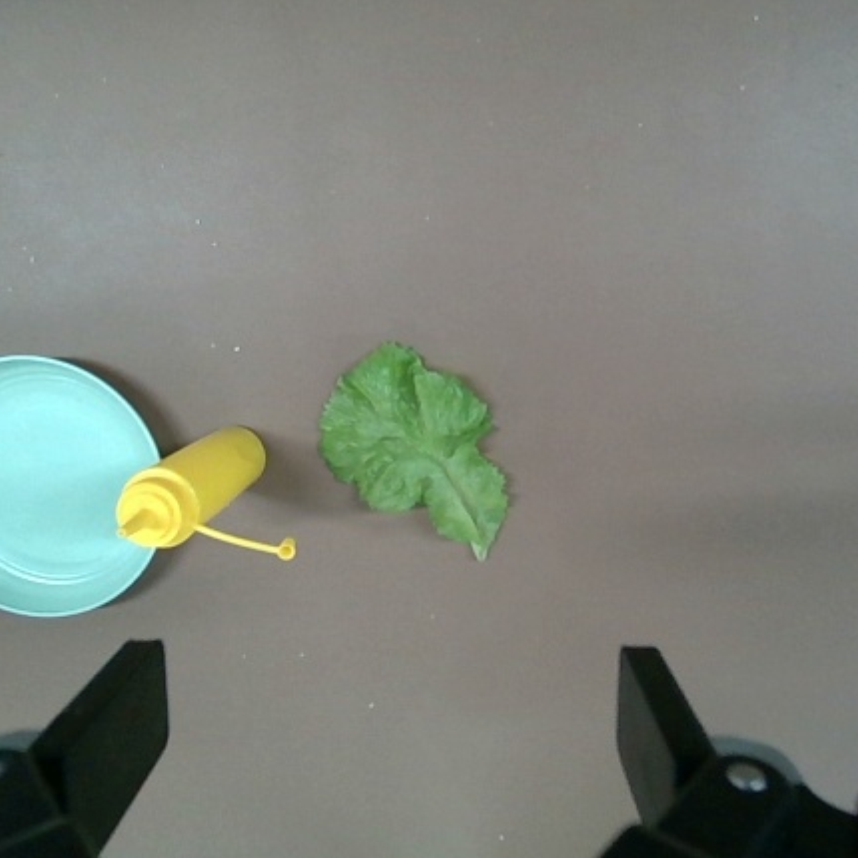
Relative to the yellow squeeze bottle, is the gripper on the right? Yes
With the yellow squeeze bottle as the reference, is the leaf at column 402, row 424 to its left or right in the image? Right
